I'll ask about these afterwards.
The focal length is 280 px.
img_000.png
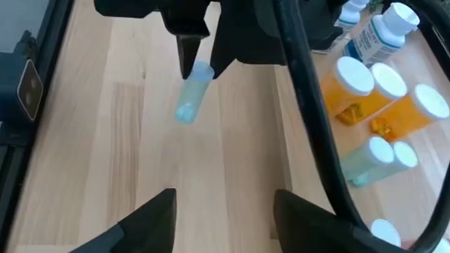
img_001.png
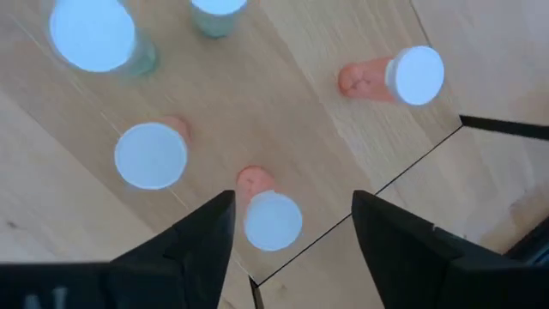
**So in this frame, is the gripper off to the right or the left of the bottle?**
left

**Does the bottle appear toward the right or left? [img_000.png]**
right

